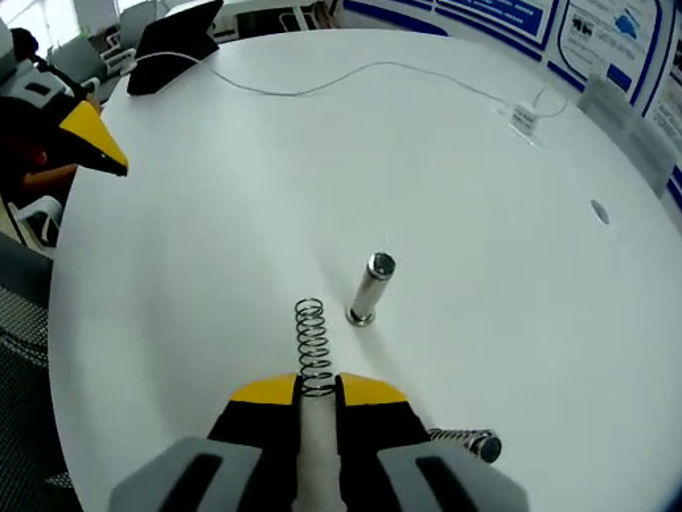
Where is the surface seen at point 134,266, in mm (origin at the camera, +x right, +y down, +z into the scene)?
(-146, 9, 158)

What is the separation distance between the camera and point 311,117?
26.7cm

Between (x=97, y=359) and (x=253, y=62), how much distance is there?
0.46 m

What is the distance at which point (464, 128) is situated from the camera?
289 mm

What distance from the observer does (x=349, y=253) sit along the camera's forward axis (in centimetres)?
18.1

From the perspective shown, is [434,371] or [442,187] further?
[442,187]

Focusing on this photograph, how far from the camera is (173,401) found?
0.12m

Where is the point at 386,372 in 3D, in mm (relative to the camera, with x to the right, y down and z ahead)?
(26, 64, 143)

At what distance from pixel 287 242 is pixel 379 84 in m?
0.29

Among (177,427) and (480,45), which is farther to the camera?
(480,45)

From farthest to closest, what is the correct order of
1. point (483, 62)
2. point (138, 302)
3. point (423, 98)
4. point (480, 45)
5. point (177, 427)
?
point (480, 45)
point (483, 62)
point (423, 98)
point (138, 302)
point (177, 427)

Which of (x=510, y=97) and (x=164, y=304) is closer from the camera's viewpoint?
(x=164, y=304)

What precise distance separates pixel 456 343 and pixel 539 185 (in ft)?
0.74

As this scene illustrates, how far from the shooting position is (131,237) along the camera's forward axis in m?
0.17

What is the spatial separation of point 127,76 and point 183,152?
1.472 ft

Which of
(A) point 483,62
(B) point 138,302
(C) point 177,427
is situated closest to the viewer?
(C) point 177,427

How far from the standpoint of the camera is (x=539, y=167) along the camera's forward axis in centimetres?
27.3

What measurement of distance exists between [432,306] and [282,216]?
0.388 ft

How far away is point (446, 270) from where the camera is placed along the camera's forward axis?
18.1 centimetres

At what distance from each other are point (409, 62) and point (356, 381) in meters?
0.52

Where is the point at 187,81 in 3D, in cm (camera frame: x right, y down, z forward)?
(-23.9, -27.5, 32.7)

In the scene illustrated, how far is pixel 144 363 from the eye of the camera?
12.7cm

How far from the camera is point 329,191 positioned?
0.21 m
